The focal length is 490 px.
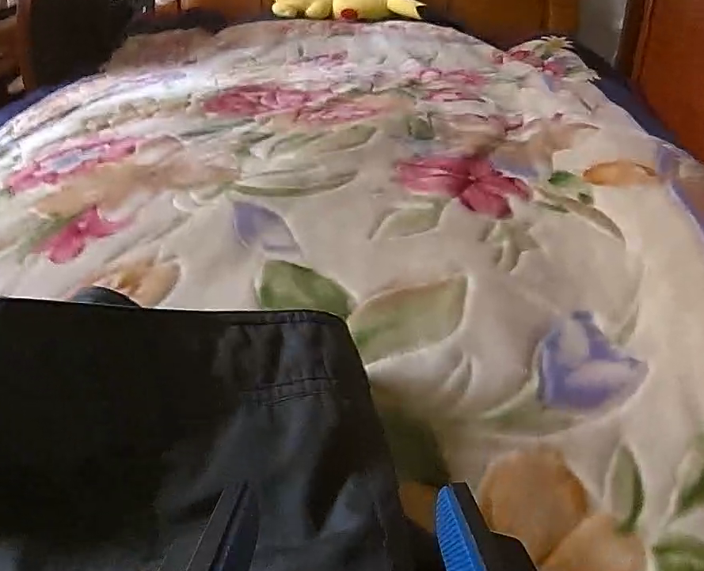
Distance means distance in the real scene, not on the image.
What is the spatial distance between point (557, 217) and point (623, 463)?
0.846 feet

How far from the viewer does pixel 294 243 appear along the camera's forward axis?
15.04 inches

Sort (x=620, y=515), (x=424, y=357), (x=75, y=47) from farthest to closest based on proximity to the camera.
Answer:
1. (x=75, y=47)
2. (x=424, y=357)
3. (x=620, y=515)

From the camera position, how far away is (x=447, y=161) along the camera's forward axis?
0.516 metres

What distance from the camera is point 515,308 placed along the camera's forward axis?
0.326 m

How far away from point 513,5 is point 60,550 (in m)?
1.665

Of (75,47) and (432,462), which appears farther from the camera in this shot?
(75,47)

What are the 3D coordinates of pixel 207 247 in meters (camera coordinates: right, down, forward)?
(-0.111, -0.031, 0.374)

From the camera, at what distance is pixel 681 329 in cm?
29.4

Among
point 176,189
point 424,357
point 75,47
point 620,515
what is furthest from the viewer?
point 75,47

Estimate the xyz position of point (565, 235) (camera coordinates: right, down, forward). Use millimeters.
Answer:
(183, -49, 403)

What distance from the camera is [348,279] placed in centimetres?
34.8

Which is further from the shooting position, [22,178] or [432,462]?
[22,178]

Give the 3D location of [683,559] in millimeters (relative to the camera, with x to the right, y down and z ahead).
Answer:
(165, 126, 176)

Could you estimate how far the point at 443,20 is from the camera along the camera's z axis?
1.370 meters

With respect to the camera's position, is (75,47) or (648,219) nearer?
(648,219)

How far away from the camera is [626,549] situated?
0.187 metres

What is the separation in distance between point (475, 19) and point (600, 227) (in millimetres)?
1251

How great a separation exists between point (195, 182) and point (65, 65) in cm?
105.3

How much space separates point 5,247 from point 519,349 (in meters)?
0.448

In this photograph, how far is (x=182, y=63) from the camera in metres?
1.009

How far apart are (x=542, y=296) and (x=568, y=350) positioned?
5.3 cm

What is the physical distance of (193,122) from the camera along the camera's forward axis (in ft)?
2.092
